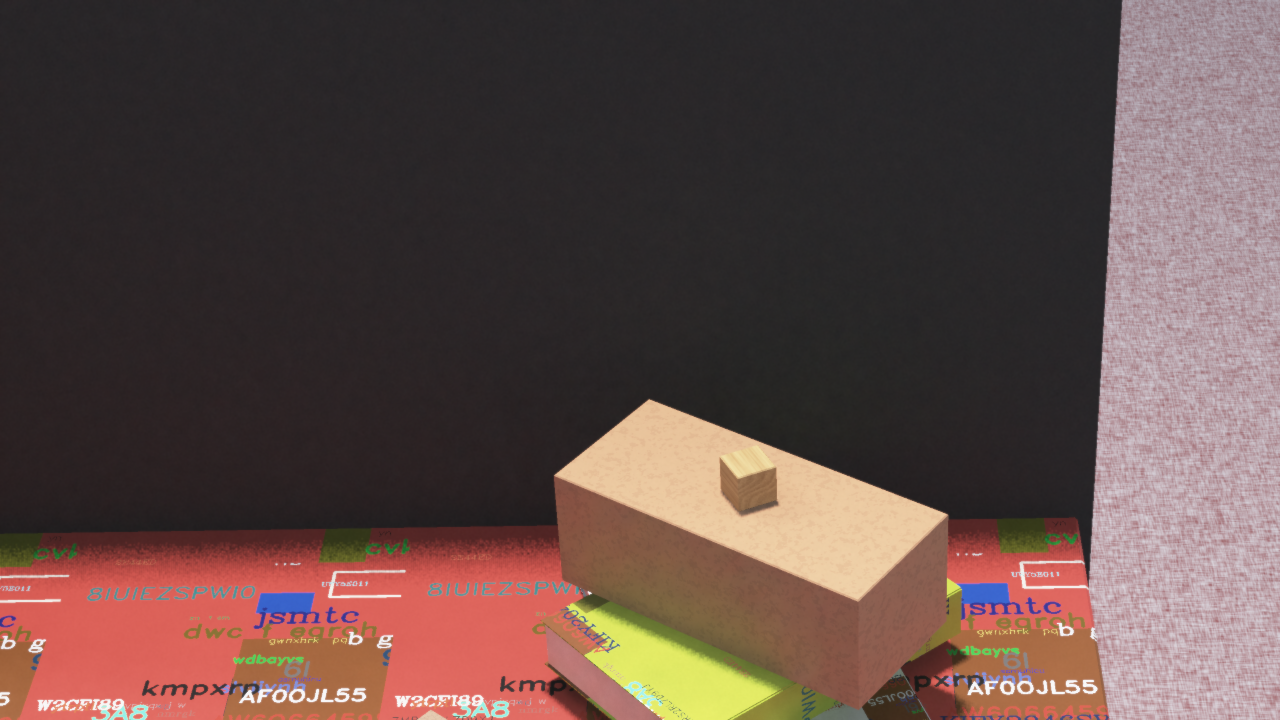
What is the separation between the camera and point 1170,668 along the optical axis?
2.924m

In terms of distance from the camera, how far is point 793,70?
161.0 cm

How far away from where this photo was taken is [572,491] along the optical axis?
1629 millimetres

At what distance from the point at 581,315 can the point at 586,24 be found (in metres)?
0.207

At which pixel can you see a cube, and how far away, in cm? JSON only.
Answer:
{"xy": [748, 478], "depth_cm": 158.1}

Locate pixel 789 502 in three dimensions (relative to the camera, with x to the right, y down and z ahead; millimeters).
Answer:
(89, 85, 1598)

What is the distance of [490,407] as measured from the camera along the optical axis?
1757 mm

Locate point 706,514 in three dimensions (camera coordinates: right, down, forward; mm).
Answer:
(40, 92, 1592)

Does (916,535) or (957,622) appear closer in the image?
(916,535)

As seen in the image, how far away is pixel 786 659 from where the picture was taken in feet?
5.188

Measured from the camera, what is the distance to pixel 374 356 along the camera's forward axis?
5.701 ft

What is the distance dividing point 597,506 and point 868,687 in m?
0.198

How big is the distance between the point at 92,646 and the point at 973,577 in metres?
0.573

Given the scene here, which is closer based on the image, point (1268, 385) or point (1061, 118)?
point (1061, 118)

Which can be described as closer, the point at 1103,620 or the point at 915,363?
the point at 915,363

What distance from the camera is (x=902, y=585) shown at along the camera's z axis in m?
1.559

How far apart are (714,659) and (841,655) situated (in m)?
0.094

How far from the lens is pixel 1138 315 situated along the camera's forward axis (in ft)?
11.517
